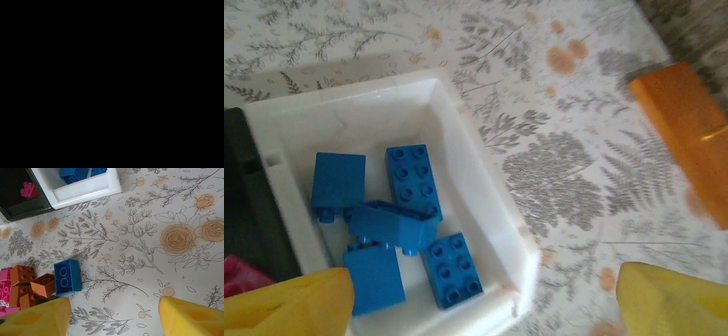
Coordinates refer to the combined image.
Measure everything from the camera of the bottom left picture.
Operator: In the gripper's frame of reference, is the pink brick seen at <29, 189> up or down from the jaws' axis, and how much? [m] Number only. Count up as positive.
Robot: +0.070
Operator: Is the fingertip distance to the small blue plastic brick seen at <67, 277> shorter than 0.09 m? Reply YES or NO.
Robot: NO
Operator: Before grasping the pink brick seen at <29, 189>, should you move the gripper right? Reply YES or NO.
Robot: NO
Operator: From the camera, how far is the pink brick seen at <29, 189>? [m] Number only.
Robot: 0.282
